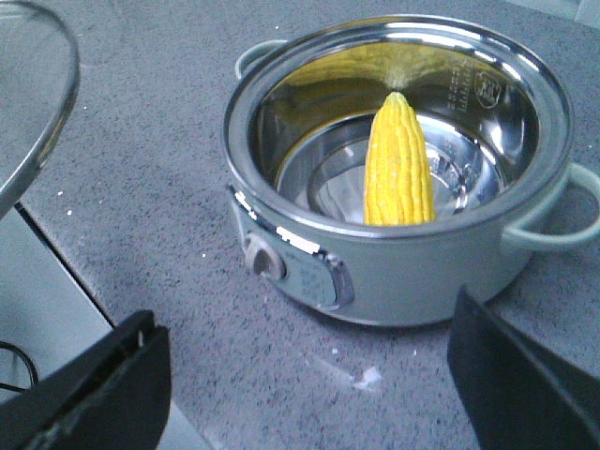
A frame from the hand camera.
Prompt: What's the sideways correction so the jaws line up with the corn seen at 398,189?
Response: 2.7 in right.

Prompt: fingers to the pot seen at 492,108 how far
Response: Roughly 12.5 in.

Prompt: How far ahead, along the approach direction, is the corn seen at 398,189 from the gripper fingers?
Response: Roughly 8.5 in.

